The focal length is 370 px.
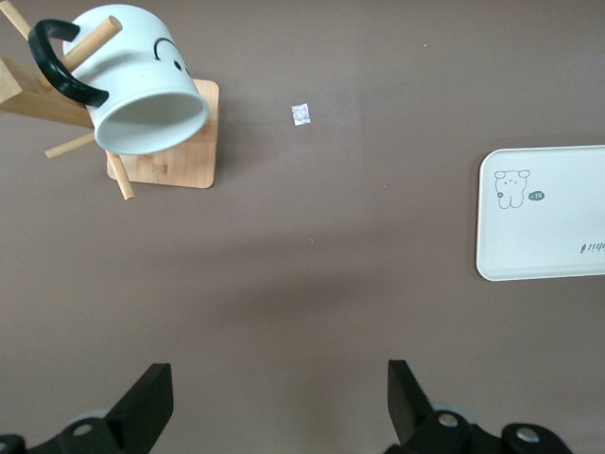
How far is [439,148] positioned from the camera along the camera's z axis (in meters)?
0.58

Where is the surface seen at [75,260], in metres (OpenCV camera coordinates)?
(-0.372, 0.048, 0.586)

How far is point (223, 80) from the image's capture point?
0.55 m

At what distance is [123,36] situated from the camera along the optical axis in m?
0.26

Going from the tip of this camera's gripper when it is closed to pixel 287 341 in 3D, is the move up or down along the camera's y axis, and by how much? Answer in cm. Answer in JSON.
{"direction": "down", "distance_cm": 12.8}

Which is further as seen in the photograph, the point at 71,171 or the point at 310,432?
the point at 310,432

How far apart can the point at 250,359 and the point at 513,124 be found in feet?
1.91

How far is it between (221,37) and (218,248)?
0.32 meters

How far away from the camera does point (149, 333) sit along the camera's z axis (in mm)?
614

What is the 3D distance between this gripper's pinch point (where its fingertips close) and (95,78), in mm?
236

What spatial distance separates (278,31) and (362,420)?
26.30 inches

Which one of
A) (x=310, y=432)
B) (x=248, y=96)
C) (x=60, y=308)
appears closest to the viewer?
(x=248, y=96)

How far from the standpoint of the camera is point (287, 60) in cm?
54.8

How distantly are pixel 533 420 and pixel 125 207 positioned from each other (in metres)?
0.82

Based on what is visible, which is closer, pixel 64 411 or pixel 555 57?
pixel 555 57

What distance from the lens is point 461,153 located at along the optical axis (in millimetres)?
586

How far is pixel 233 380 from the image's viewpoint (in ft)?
2.09

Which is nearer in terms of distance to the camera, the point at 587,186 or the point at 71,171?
the point at 71,171

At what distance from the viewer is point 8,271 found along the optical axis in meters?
0.58

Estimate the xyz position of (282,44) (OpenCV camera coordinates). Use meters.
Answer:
(-0.035, -0.278, 0.544)

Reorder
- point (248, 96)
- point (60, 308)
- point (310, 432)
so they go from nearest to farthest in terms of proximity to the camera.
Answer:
point (248, 96)
point (60, 308)
point (310, 432)

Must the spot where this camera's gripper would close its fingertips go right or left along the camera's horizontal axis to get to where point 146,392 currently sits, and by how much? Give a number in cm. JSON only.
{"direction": "left", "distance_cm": 4.5}

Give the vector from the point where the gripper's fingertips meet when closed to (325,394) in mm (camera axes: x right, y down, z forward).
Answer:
(46, 230, 486)

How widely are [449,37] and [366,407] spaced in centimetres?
63.2

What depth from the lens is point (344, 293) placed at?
61.8 centimetres

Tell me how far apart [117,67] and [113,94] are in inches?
0.73

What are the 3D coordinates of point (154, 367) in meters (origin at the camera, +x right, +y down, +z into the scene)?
(-0.058, 0.053, 0.141)
